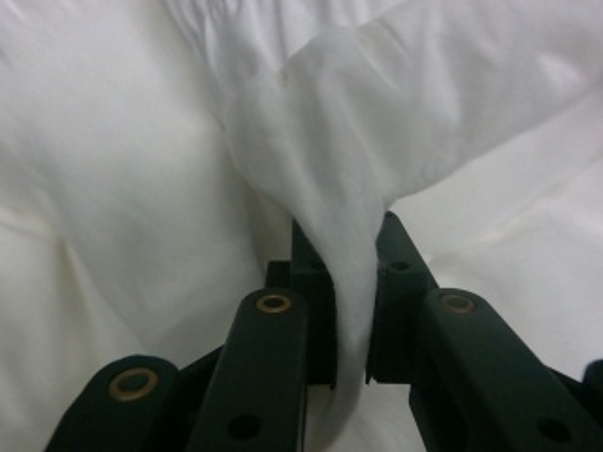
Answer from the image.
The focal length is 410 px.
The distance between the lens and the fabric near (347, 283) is 8.3 cm.
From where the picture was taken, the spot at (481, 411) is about 5.1 cm away.
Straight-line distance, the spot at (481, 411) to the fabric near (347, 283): 3.6 cm.
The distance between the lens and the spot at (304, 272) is 8.0 cm.
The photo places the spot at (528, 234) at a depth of 16.4 cm.
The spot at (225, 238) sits 12.0 cm from the camera.
